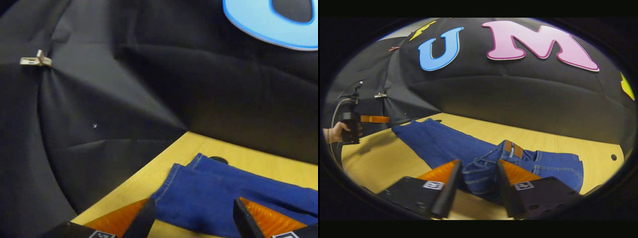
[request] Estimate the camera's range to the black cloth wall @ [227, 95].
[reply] 38.3 cm.
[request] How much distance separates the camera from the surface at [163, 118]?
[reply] 50.5 cm.
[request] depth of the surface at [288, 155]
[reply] 36.5 cm.
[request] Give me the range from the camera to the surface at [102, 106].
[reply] 48.5 cm.
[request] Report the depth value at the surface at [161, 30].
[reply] 38.3 cm.
